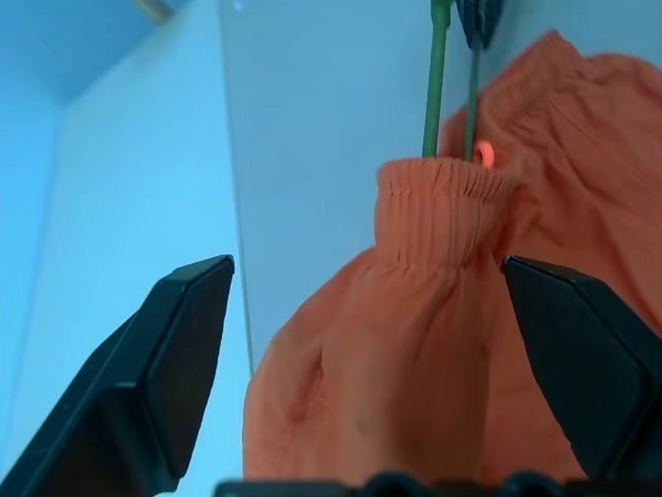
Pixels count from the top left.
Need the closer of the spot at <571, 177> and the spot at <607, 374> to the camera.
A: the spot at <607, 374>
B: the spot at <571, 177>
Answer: A
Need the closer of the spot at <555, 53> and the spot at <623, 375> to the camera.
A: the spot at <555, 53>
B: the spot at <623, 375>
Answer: B
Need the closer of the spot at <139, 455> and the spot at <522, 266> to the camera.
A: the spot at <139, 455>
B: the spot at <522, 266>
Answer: A
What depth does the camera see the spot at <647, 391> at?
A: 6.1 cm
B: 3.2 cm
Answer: A
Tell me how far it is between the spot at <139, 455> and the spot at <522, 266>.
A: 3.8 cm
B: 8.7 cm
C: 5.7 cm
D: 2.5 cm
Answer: B
